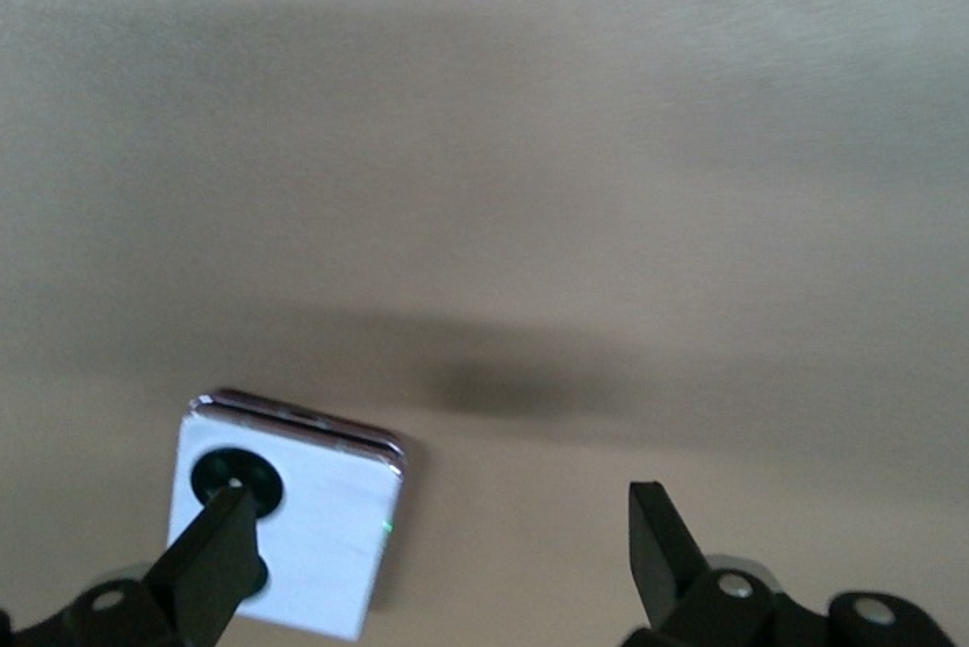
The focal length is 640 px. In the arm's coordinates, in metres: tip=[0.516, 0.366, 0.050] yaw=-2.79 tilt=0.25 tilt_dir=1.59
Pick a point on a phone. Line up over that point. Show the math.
Phone: at (323, 475)
Where the gripper would land: (463, 394)
Offset right in the picture ≈ -0.044 m
Offset up in the picture ≈ -0.021 m
Picture right, in the arm's axes = (cos(yaw), sin(yaw)) = (cos(-2.79), sin(-2.79)) = (-0.939, -0.344)
Picture up, in the arm's axes = (-sin(yaw), cos(yaw)) = (0.344, -0.939)
Move = offset right · picture right + offset up · picture up = -0.044 · (-0.939, -0.344) + (-0.021) · (0.344, -0.939) = (0.034, 0.035) m
Goal = tip + move = (0.516, 0.366) + (0.034, 0.035) = (0.550, 0.401) m
Distance to move = √(0.034² + 0.035²) = 0.049 m
Lined up to begin with (within 0.02 m)? 0.049 ≥ 0.02, so no
